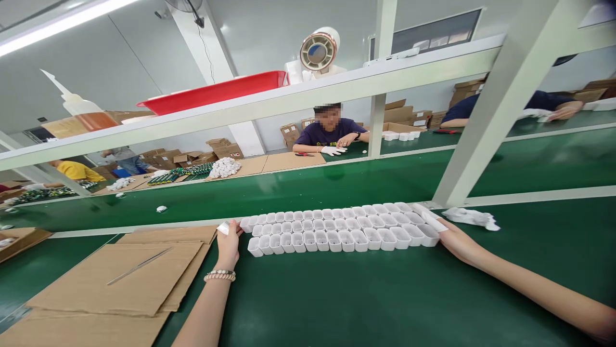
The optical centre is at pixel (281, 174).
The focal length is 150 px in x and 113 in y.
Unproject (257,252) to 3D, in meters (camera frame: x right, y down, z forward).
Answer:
(-0.059, 0.258, 0.380)

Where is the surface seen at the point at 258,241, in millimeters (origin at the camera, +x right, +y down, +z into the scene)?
(-58, 227, 391)

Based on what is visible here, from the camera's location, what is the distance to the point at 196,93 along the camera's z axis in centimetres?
31.7

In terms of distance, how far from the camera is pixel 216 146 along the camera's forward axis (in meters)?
3.749

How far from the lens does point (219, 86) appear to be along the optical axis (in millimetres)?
311

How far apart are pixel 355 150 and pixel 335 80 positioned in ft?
2.474

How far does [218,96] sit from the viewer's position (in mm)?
322

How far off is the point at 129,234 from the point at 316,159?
3.251 feet

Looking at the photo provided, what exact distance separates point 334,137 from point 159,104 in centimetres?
110.0

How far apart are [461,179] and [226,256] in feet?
1.952

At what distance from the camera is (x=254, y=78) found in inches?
12.24

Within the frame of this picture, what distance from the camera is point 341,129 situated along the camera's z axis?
1134 millimetres

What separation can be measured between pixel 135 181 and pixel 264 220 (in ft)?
4.824

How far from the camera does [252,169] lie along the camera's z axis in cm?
100.2

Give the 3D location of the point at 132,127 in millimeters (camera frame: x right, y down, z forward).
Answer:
(-359, -150, 367)

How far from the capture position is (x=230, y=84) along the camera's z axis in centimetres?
31.2

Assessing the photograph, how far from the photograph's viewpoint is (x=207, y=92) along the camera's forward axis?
316mm

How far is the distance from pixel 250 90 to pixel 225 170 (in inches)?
29.51
